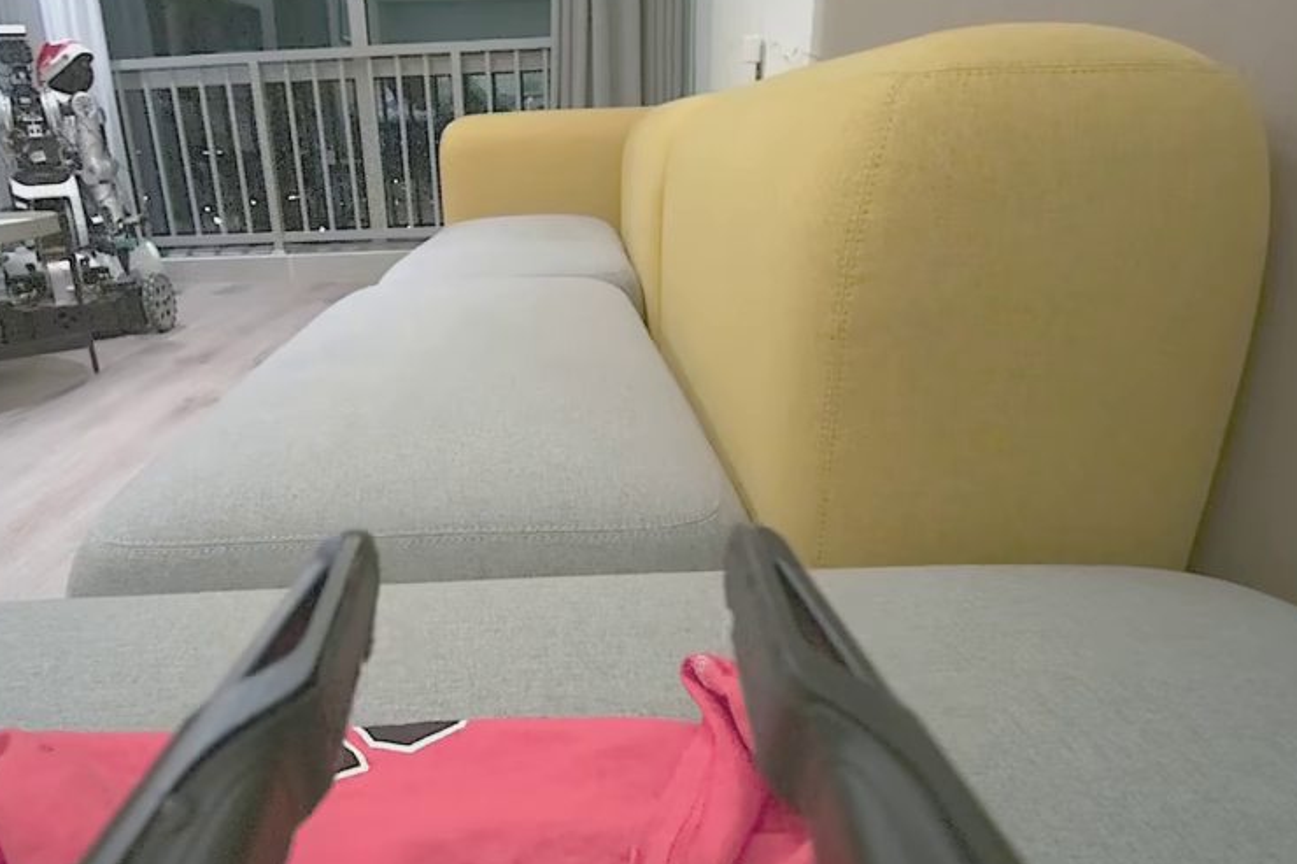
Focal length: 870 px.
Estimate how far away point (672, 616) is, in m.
0.458
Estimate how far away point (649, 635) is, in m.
0.438
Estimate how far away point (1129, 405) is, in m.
0.588
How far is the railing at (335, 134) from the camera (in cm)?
376.7
